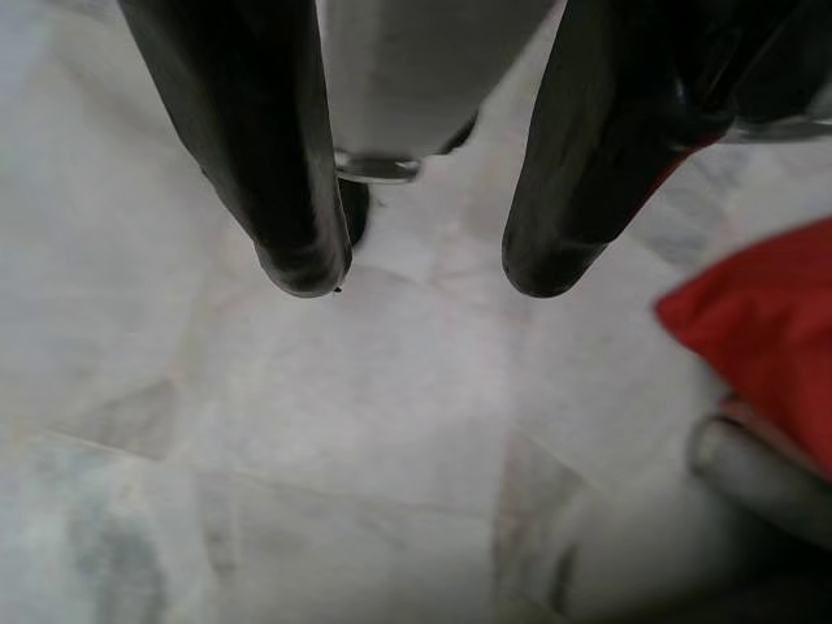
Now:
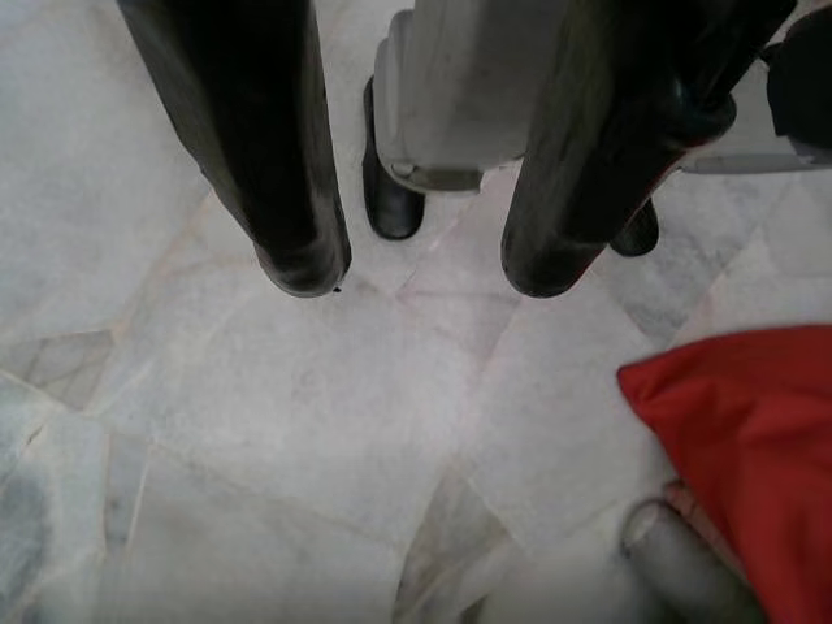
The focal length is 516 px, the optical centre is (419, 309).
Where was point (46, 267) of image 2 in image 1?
[94, 333]
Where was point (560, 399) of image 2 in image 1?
[604, 344]
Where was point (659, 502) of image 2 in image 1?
[718, 418]
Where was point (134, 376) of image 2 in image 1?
[202, 416]
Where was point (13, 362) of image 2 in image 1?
[88, 429]
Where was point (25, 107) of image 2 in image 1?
[35, 186]
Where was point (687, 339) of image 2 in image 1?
[711, 260]
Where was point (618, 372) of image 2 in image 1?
[654, 307]
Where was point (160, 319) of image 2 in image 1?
[213, 357]
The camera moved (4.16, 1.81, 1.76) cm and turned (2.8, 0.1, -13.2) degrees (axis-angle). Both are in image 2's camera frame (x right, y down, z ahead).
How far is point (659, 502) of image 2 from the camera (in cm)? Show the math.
Match in image 1: (718, 418)
Lens distortion: small
With the camera's turn undone = (718, 418) rotated by (-2.8, -0.1, 13.2) degrees = (685, 511)
Parallax in x = 685 − 659 = 26 px
Pixels from centre = 685 − 419 = 266 px
Depth = (focal length × move right − pixels from centre × move ahead) / parallax = (516 × 4.16 − 266 × 1.76) / 26 = (2146.56 − 468.16) / 26 = 1678.4 / 26 = 64.6 cm
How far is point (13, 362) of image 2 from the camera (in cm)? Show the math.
Match in image 1: (88, 429)
Lens distortion: small
With the camera's turn undone = (88, 429) rotated by (-2.8, -0.1, 13.2) degrees = (62, 376)
Parallax in x = 62 − 13 = 49 px
Pixels from centre = 62 − 419 = -357 px
Depth = (focal length × move right − pixels from centre × move ahead) / parallax = (516 × 4.16 − (-357) × 1.76) / 49 = (2146.56 − (-628.32)) / 49 = 2774.88 / 49 = 56.6 cm
